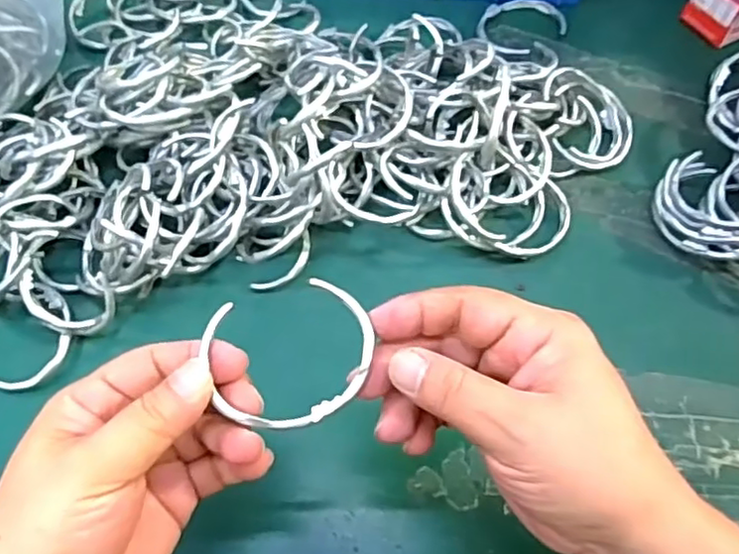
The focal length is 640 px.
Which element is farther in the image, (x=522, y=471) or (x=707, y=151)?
(x=707, y=151)

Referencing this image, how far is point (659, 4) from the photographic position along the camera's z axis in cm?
49.7

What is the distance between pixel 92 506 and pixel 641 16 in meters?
0.494

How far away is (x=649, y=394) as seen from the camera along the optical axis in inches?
14.25

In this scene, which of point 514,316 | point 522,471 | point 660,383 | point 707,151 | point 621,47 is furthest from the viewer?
point 621,47

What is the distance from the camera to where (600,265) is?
39.7cm

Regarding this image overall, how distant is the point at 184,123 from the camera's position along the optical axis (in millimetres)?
391

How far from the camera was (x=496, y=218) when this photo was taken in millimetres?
412

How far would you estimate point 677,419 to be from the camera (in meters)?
0.356

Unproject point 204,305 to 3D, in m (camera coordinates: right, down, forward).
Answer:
(-0.099, 0.017, 0.379)

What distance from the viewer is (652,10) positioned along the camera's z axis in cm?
49.6

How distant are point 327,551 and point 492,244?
19.0 cm

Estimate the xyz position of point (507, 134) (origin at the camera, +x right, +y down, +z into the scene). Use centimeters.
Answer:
(8.6, -9.0, 40.5)

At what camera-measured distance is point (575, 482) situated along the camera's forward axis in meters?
0.218

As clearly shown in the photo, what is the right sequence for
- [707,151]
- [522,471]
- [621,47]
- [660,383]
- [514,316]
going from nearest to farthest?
[522,471] → [514,316] → [660,383] → [707,151] → [621,47]

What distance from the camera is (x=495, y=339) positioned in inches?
9.69

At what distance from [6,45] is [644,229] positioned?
0.424 meters

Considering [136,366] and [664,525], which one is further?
[136,366]

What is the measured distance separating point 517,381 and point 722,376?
186mm

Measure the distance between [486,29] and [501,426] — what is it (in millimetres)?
353

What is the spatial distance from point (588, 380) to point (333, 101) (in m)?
0.233

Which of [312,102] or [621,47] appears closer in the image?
[312,102]

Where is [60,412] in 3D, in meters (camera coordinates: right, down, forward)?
(-0.116, 0.051, 0.236)
